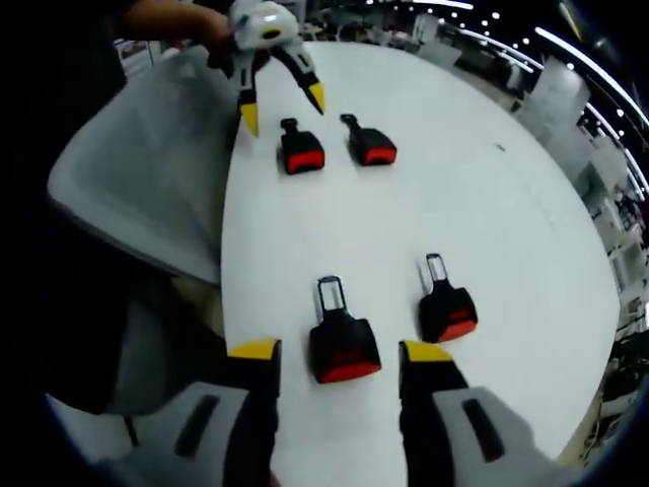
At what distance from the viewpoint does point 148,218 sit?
125 mm

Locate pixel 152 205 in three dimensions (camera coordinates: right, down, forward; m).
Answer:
(-0.153, -0.037, 0.133)

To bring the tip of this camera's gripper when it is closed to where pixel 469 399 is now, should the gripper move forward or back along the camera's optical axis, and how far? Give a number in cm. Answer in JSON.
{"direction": "back", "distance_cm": 7.9}

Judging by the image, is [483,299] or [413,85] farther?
[413,85]

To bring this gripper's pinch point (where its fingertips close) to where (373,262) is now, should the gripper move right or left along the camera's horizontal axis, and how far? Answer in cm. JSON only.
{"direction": "right", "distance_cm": 3.6}

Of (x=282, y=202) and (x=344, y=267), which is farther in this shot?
(x=282, y=202)

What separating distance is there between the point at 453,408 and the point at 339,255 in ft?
0.557

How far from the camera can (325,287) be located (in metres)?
0.189

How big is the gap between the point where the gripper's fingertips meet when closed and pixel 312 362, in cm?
4.9

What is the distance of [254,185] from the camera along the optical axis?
0.244m

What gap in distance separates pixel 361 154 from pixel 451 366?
256 millimetres

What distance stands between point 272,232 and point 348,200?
92 mm

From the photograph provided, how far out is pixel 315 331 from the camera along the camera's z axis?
0.152 m

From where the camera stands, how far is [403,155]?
0.292 m

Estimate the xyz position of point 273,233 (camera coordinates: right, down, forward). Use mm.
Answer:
(-60, -15, 213)

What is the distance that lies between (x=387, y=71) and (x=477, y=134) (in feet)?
1.528

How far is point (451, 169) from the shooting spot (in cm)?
29.1

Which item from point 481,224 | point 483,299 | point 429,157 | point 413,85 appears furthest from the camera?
point 413,85

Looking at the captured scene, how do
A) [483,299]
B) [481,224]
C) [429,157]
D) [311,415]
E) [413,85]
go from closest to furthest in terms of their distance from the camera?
[311,415] < [483,299] < [481,224] < [429,157] < [413,85]

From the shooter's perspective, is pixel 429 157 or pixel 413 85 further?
pixel 413 85

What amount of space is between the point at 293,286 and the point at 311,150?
155mm

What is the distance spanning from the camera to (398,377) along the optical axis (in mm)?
153

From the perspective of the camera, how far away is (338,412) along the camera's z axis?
0.450 feet

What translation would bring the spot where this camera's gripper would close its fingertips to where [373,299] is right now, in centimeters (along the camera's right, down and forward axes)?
(3.3, -1.6, 6.1)

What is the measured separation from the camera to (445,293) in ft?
0.546

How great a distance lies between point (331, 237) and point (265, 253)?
0.220 feet

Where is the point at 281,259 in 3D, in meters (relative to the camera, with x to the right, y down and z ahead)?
(-0.048, 0.010, 0.200)
